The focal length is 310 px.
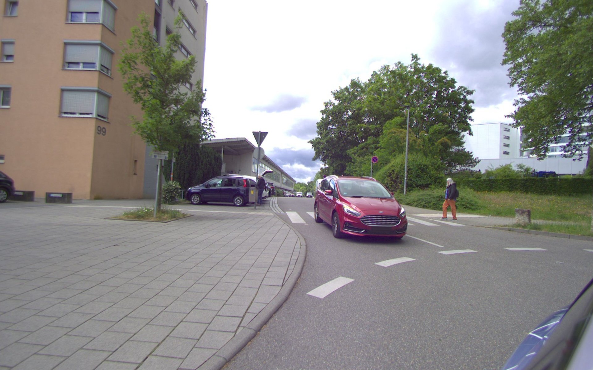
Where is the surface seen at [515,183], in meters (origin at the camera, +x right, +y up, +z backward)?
(19.47, -0.18, -26.78)

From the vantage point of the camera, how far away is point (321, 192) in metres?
10.4

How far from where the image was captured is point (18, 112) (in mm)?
18374

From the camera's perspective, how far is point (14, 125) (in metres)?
18.4

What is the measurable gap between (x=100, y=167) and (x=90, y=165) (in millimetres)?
692

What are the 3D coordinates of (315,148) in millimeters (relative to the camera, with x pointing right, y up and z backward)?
(3097, 4257, -41383)

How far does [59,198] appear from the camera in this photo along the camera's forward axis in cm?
1485

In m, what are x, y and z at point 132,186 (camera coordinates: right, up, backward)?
(-11.46, -0.32, -21.99)

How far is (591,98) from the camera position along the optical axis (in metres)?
19.6

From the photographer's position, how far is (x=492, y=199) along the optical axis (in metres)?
17.5

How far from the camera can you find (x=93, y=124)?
1803 centimetres

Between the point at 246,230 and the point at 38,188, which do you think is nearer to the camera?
the point at 246,230

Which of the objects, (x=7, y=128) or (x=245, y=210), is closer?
(x=245, y=210)

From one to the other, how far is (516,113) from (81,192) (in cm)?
3038

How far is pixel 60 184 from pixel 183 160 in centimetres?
732

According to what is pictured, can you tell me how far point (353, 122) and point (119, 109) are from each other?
26.8 meters

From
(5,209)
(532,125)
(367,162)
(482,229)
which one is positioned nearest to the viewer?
(482,229)

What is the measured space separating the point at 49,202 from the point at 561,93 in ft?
96.2

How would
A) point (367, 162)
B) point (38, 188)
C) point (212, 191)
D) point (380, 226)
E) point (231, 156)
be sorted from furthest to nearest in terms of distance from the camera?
point (231, 156) > point (367, 162) > point (38, 188) > point (212, 191) > point (380, 226)

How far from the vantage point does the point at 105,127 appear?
18.9 meters

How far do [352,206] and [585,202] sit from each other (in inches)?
668

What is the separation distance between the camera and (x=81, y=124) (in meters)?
18.0

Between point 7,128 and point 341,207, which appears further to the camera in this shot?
point 7,128
